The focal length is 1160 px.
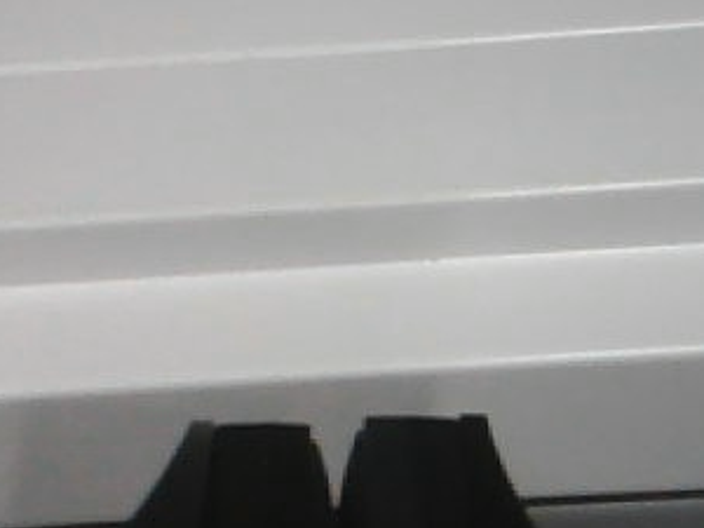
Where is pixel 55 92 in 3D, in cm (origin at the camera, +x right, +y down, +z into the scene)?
(-5.5, -3.2, 21.1)

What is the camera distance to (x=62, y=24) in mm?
238

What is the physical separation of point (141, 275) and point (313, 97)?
49 mm

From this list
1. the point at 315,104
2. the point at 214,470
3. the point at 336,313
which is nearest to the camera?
the point at 214,470

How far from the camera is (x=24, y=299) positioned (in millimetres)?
173

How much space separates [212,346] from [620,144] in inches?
2.82

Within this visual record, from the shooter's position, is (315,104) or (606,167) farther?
(315,104)

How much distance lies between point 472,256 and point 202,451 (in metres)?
0.071

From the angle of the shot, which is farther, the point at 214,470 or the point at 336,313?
the point at 336,313

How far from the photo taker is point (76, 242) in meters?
0.173

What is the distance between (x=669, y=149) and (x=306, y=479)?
0.097 metres

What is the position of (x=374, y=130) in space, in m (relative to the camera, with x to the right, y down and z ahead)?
(0.004, -0.022, 0.191)

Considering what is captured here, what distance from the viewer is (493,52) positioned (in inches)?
8.39

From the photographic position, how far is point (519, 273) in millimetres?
170

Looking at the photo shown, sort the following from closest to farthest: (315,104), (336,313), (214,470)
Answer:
(214,470)
(336,313)
(315,104)

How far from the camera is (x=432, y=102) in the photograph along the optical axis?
0.198 meters

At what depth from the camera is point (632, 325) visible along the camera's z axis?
0.159 m

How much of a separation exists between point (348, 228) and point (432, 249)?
0.013m

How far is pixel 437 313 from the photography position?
164 millimetres

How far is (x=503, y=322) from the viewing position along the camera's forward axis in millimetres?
161

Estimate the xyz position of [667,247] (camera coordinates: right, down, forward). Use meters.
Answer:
(0.047, -0.003, 0.172)

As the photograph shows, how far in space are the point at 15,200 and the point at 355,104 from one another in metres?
0.059
